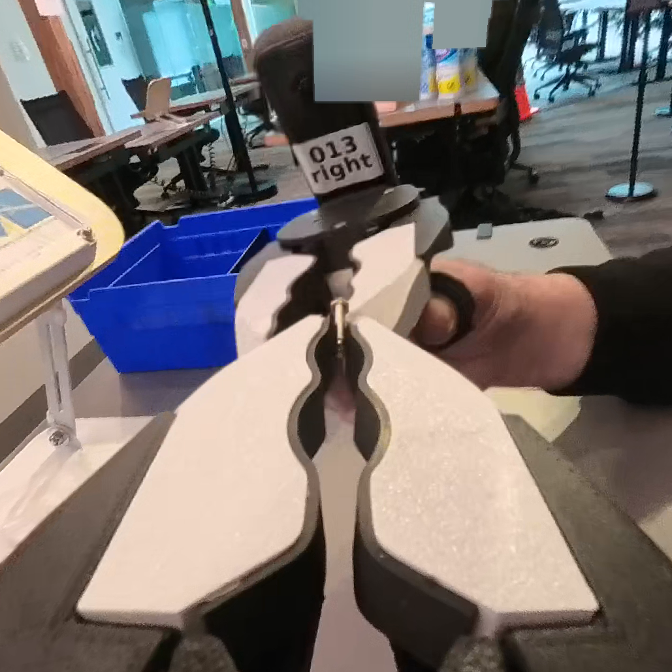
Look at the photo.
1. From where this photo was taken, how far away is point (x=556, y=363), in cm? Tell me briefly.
Estimated at 32.3 cm.
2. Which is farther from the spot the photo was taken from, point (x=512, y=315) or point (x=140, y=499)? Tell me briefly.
Point (x=512, y=315) is the farther one.
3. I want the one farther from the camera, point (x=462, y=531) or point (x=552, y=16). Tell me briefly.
point (x=552, y=16)
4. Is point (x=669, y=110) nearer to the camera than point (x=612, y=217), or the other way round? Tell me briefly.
The nearer one is point (x=612, y=217).
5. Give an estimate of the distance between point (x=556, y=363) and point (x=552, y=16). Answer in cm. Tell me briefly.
It's about 586.0 cm.
